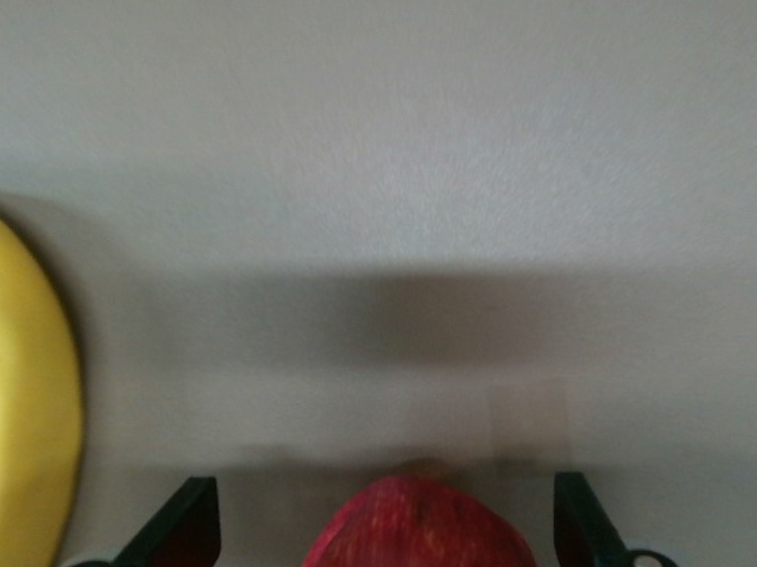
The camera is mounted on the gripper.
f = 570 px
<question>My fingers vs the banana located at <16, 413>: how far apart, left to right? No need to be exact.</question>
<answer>left by 0.10 meters</answer>
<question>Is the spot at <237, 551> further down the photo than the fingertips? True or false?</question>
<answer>true</answer>
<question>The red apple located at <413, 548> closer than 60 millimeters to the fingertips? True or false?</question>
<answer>true</answer>
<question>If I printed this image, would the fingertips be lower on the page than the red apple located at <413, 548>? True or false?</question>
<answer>false</answer>
